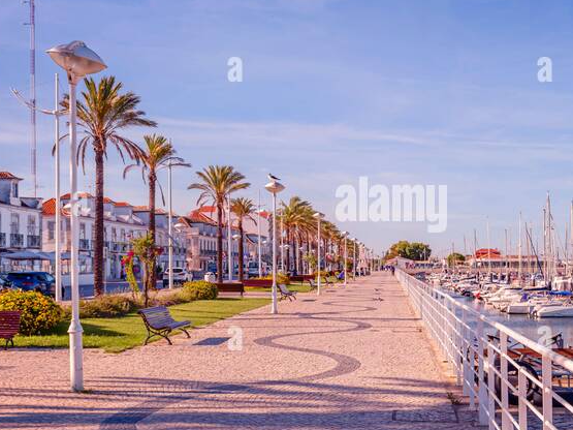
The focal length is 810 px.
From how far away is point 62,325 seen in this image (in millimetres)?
22156

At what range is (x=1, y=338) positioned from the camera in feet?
63.2

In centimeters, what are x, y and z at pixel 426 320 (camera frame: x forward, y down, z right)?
(2148, 286, 379)

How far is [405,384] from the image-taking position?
12.2 metres

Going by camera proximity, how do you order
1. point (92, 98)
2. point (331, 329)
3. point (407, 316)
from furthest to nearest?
1. point (92, 98)
2. point (407, 316)
3. point (331, 329)

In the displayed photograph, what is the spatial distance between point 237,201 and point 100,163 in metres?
33.5

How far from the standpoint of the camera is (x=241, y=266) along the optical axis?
184ft

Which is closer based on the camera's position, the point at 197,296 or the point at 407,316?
the point at 407,316

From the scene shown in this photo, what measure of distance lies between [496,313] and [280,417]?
46997mm

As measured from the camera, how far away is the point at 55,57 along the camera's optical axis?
11.6 metres

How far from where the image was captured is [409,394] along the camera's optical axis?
11.2m

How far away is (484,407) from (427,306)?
12.4 m

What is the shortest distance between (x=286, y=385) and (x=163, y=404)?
7.13 feet

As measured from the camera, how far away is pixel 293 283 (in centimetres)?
7243

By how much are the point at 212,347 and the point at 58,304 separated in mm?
5916

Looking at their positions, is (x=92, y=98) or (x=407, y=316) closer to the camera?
(x=407, y=316)

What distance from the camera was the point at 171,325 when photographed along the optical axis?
64.2 ft

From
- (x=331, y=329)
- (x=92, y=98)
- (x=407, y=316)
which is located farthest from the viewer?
(x=92, y=98)

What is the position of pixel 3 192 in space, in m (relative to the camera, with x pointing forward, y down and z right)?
(74.45, -1.79, -24.22)

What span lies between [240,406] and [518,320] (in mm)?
50932

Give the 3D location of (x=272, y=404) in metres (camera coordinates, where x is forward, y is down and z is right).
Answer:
(10.71, 2.50, -0.18)

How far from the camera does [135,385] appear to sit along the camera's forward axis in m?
12.7

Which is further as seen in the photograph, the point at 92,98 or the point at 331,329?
the point at 92,98
